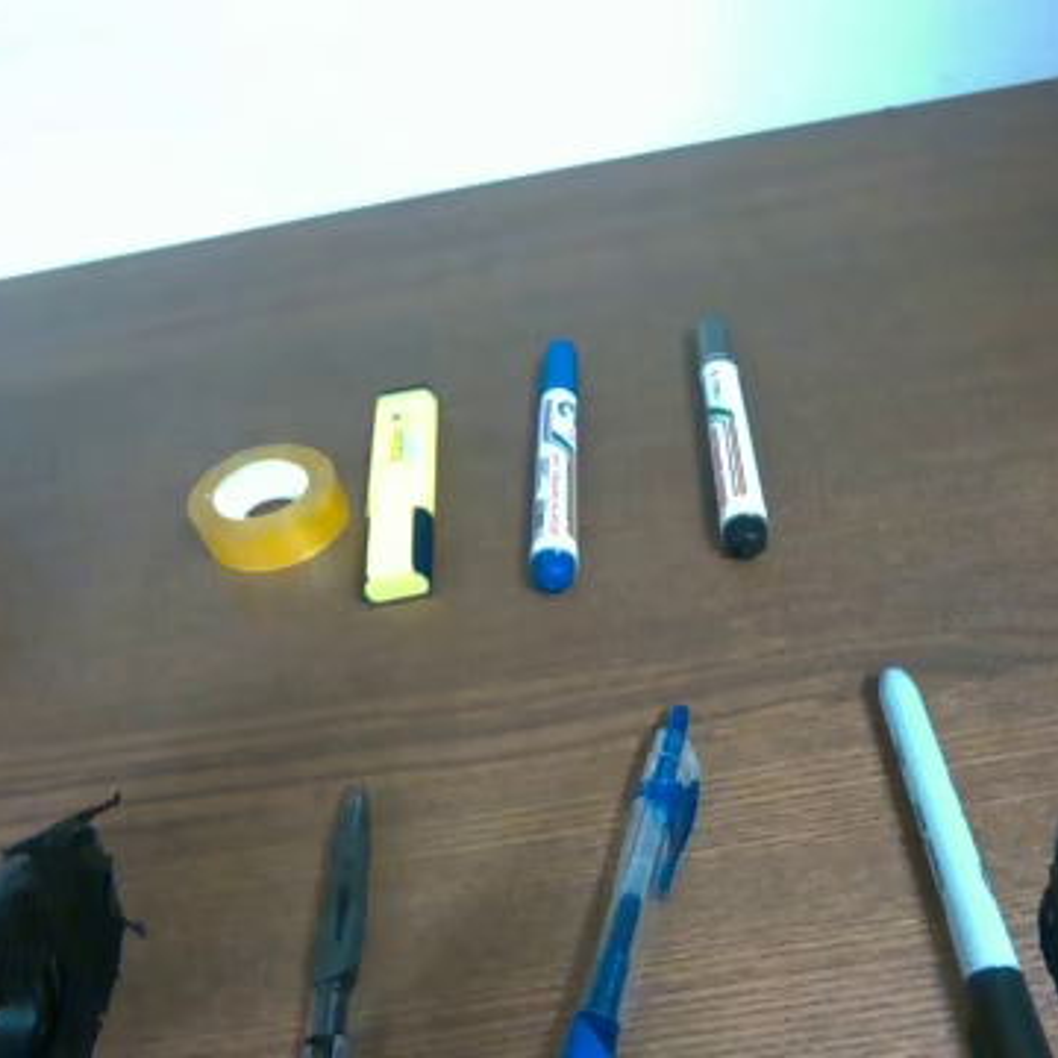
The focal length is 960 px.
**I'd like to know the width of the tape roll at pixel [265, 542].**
Something like 0.05 metres.

